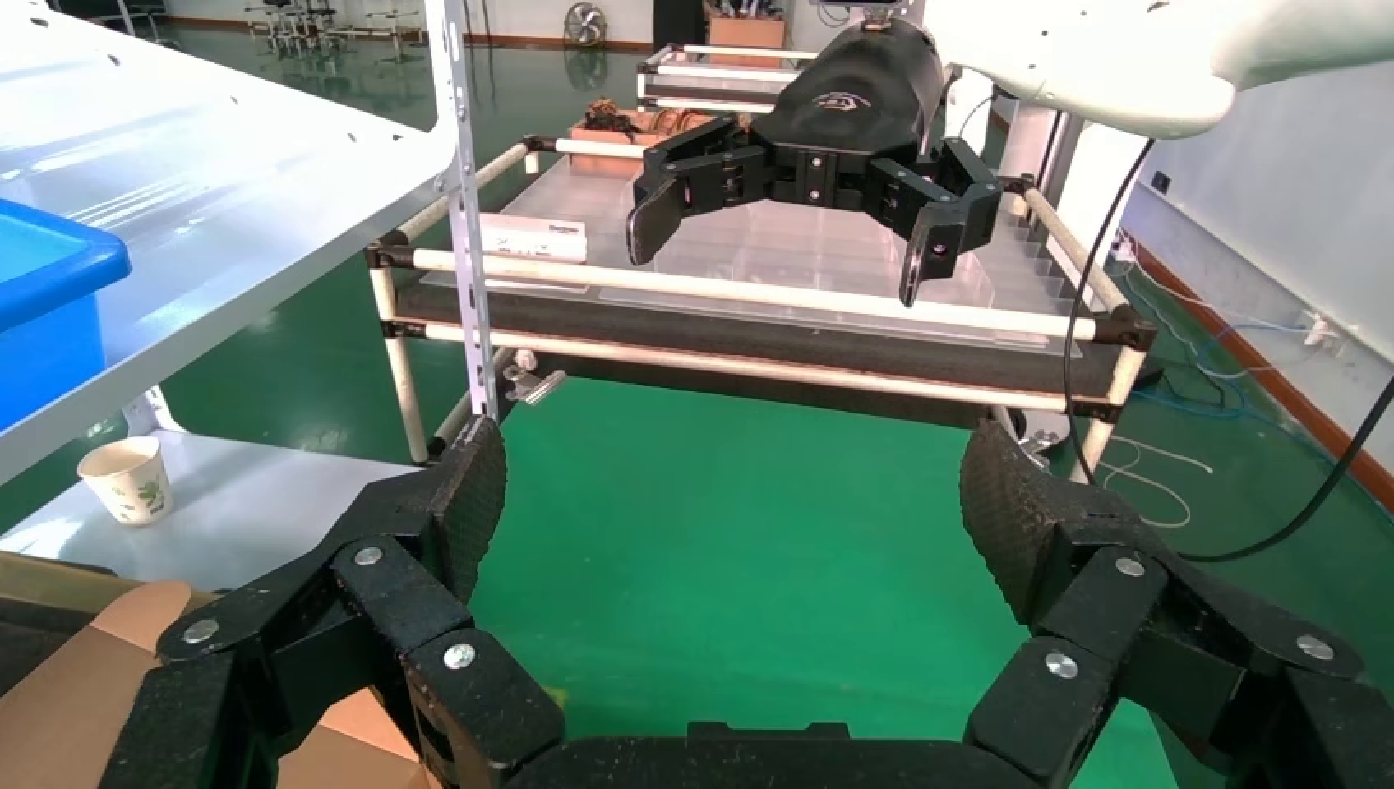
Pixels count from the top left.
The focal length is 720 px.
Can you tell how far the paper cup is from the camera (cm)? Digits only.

75.5

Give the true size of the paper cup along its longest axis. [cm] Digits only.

9.4

